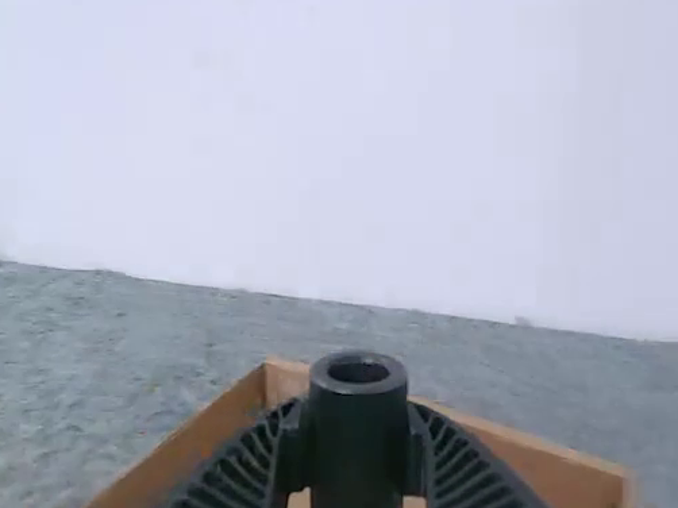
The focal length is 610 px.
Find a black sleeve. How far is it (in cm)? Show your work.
Location: (355, 464)
Endpoints: (299, 454), (408, 454)
Size in pixels = 408 - 299 = 109 px
Physical size ≈ 2.1 cm
Depth = focal length × physical size / size in pixels = 610 × 2.1 / 109 = 11.8 cm
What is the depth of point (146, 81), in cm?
40.9
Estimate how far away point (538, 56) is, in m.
0.349
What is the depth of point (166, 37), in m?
0.392
